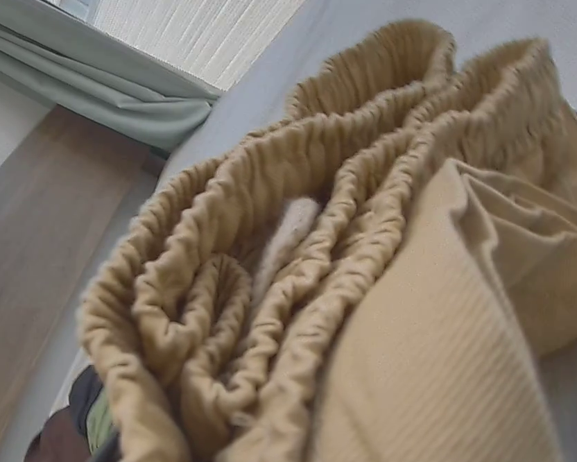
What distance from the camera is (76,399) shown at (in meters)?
0.40

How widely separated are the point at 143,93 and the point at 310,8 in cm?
60.6

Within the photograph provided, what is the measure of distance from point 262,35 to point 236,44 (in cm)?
8.8

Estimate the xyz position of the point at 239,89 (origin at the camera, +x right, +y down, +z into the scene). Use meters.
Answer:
(-0.117, -0.363, 0.877)

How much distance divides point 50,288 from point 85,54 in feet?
2.36

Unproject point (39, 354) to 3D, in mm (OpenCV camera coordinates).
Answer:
(-594, 325, 729)

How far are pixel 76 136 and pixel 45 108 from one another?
0.588 feet

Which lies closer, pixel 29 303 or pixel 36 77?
pixel 29 303

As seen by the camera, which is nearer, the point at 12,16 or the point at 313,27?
the point at 313,27

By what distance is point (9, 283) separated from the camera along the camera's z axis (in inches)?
29.20

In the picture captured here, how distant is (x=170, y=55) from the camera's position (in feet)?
3.48

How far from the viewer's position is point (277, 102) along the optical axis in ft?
1.79

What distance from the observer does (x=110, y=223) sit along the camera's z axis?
3.306 feet

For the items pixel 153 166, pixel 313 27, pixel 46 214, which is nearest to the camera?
pixel 313 27

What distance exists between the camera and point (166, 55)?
1.06 m

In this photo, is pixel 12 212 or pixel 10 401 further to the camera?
pixel 12 212

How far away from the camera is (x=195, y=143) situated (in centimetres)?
96.9

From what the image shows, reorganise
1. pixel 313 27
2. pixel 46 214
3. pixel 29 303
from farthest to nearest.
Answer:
pixel 46 214
pixel 29 303
pixel 313 27

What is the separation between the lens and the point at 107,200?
1.03 meters

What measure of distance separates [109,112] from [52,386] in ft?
2.71

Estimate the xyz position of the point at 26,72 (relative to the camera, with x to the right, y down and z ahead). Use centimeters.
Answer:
(-83.4, -51.3, 88.8)

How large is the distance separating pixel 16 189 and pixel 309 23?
91.4 centimetres

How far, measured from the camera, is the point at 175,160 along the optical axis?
3.534 ft
